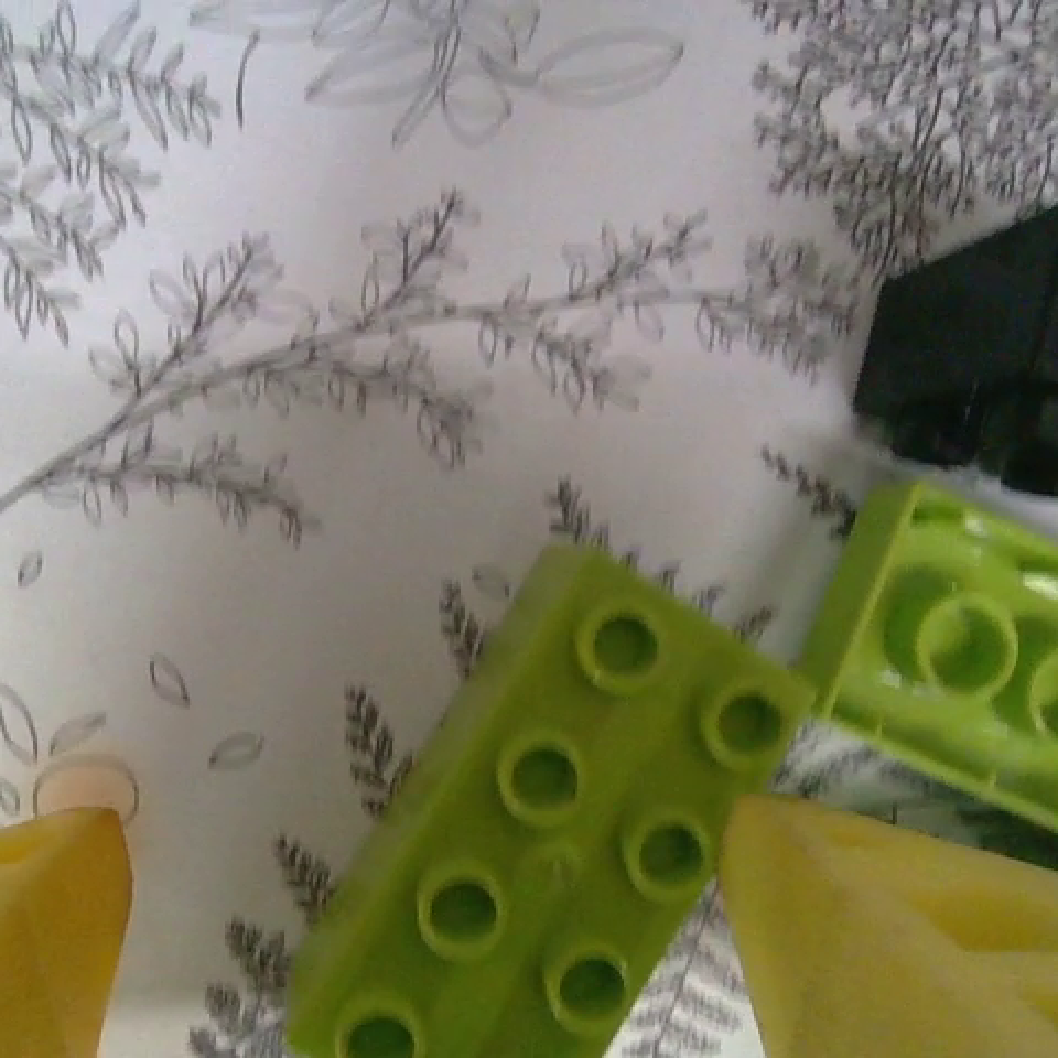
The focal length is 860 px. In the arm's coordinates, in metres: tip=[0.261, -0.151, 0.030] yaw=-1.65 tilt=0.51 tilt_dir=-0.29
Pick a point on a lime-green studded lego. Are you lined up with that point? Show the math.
Lime-green studded lego: at (501, 920)
Spot straight below the gripper: (425, 844)
Offset right in the image: about 0.008 m
Offset up in the image: about -0.007 m
Image right, in the arm's axes = (cos(yaw), sin(yaw)) = (cos(-1.65), sin(-1.65)) = (-0.079, -0.997)
Image up, in the arm's axes = (-sin(yaw), cos(yaw)) = (0.997, -0.079)
Move = offset right * image right + offset up * image up = 0.008 * (-0.079, -0.997) + (-0.007) * (0.997, -0.079) = (-0.008, -0.007) m
Goal = tip + move = (0.261, -0.151) + (-0.008, -0.007) = (0.253, -0.158) m
Distance to move = sqrt((-0.008)^2 + (-0.007)^2) = 0.011 m
Lined up (within 0.02 m)? 0.011 < 0.02, so yes
